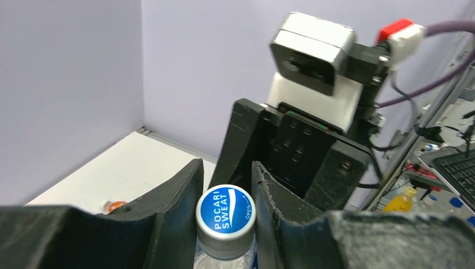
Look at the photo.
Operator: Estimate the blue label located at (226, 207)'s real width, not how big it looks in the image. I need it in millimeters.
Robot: around 24 mm
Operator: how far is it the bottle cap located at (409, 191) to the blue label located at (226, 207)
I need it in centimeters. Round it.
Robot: around 86 cm
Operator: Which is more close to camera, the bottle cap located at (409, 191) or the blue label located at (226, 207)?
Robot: the blue label
